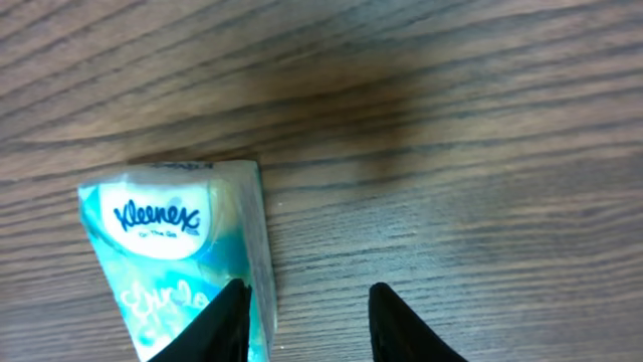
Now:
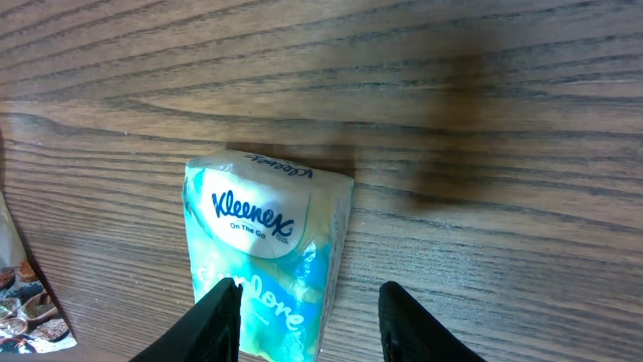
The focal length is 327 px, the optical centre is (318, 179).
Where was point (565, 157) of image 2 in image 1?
[429, 91]
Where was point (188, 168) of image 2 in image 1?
[81, 190]
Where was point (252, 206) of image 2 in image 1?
[155, 208]
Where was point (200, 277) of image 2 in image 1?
[125, 301]
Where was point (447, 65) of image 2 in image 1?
[307, 33]
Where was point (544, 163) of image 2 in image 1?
[415, 101]
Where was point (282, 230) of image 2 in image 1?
[190, 223]
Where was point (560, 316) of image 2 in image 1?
[474, 237]
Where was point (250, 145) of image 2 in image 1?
[151, 156]
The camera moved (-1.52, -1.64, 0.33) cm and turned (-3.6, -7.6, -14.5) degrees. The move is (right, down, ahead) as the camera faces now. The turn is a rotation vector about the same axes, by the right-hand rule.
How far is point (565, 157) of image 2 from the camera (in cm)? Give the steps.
In image 1: (429, 91)
Lens distortion: small
Without the rotation = (429, 91) rotated by (3.6, 7.6, 14.5) degrees = (505, 102)
Disparity in x = 505 - 565 = -60 px
Pixels from centre = 505 - 318 = 187 px
Depth = (focal length * move right - pixels from centre * move ahead) / disparity = (327 * (-1.52) - 187 * 0.33) / (-60) = (-497.04 - 61.71) / (-60) = -558.75 / (-60) = 9.3 cm
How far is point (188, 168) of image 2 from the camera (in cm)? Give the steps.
In image 1: (81, 190)
Lens distortion: small
Without the rotation = (81, 190) rotated by (3.6, 7.6, 14.5) degrees = (147, 120)
Disparity in y = 120 - 168 = -48 px
Pixels from centre = 120 - 179 = -59 px
Depth = (focal length * move down - pixels from centre * move ahead) / disparity = (327 * (-1.64) - (-59) * 0.33) / (-48) = (-536.28 - (-19.47)) / (-48) = -516.81 / (-48) = 10.8 cm
